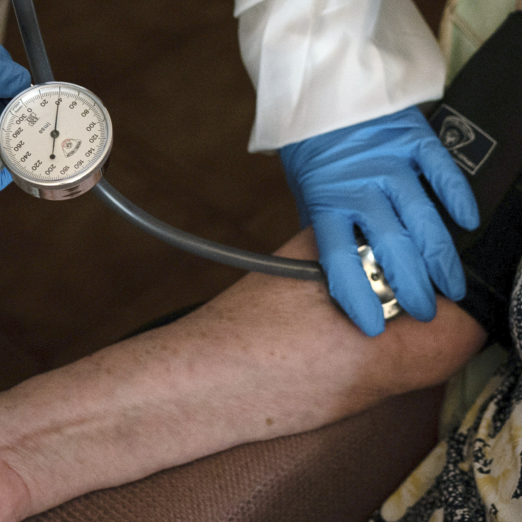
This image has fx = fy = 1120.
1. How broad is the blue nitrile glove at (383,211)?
3.4 inches
